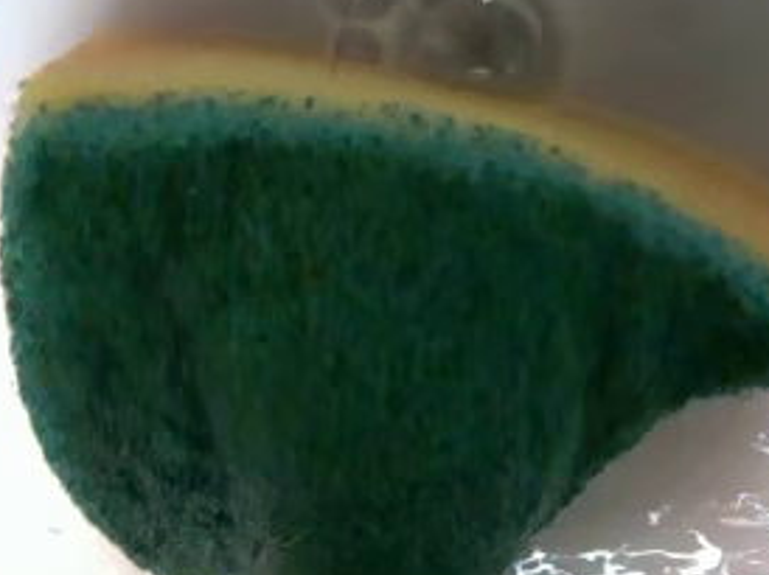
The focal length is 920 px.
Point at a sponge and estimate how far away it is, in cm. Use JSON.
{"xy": [363, 337], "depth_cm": 7.1}
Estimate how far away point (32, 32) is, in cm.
8.4
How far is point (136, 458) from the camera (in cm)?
8.4
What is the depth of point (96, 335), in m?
0.08
